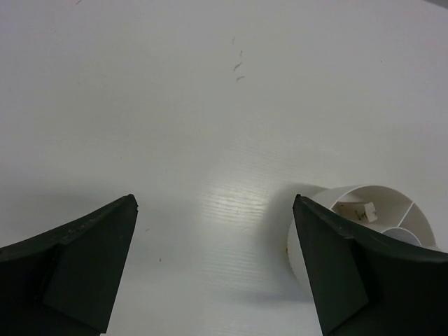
distance, fingertips to the small beige block near column 364, row 212: 22.1cm
